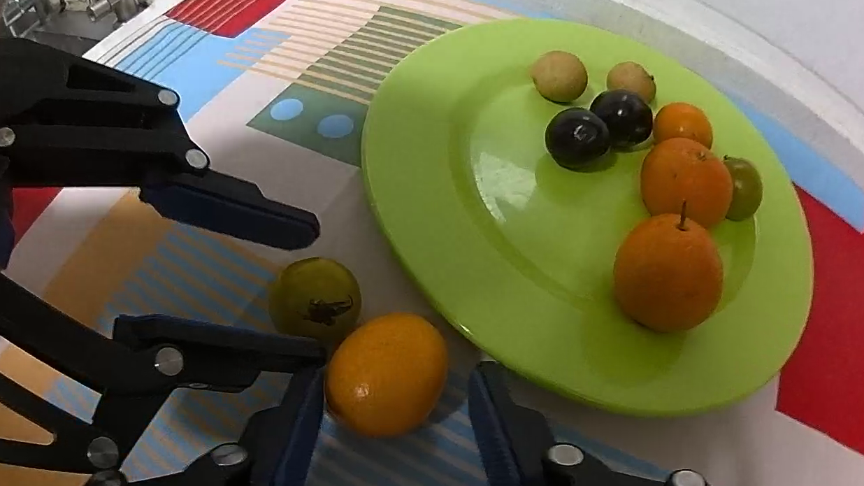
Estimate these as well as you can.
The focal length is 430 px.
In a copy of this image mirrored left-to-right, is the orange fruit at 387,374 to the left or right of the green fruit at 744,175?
right
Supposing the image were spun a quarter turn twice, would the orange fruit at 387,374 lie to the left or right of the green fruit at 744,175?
right
